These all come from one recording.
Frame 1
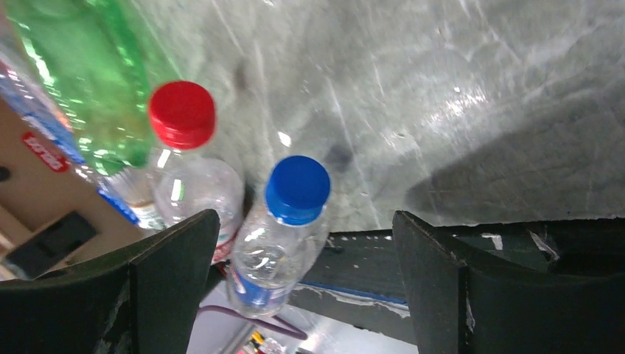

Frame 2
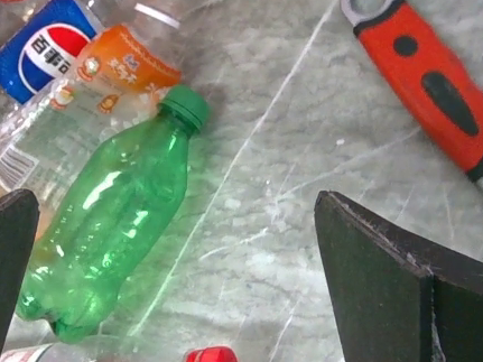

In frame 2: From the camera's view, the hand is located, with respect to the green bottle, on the right.
